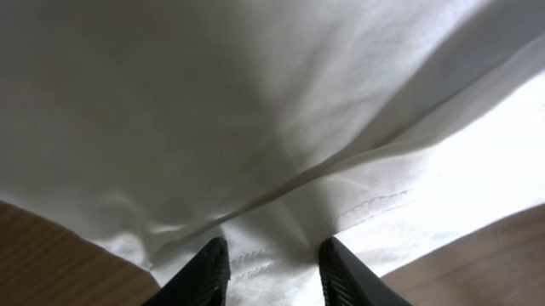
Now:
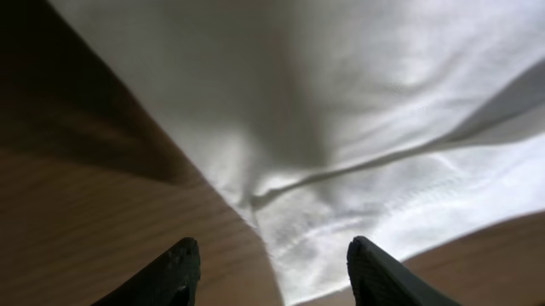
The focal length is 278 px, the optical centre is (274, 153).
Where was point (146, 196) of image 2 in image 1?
[68, 263]
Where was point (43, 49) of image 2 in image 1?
out of view
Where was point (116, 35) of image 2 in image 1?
out of view
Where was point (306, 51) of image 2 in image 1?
[149, 92]
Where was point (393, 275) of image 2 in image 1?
on the gripper
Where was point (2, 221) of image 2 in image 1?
out of view
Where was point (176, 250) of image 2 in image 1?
on the gripper
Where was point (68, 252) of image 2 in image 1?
out of view
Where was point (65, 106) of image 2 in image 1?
out of view
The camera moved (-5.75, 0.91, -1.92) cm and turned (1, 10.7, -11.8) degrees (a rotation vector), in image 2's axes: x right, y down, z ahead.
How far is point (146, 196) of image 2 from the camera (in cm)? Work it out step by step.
Match in image 1: (68, 263)
Lens distortion: small
With the camera's turn undone = (68, 263) rotated by (-1, -10.7, 11.8) degrees = (-53, 231)
Shift in x = -53 - 146 = -199 px
Pixels from centre = -53 - 274 = -327 px
Depth = (focal length * move right - pixels from centre * move ahead) / shift = (278 * (-5.75) - (-327) * (-1.92)) / (-199) = (-1598.5 - 627.84) / (-199) = -2226.34 / (-199) = 11.2 cm
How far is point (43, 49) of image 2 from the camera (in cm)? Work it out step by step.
Match in image 1: out of view, so can't triangulate
Depth ≈ 7.9 cm
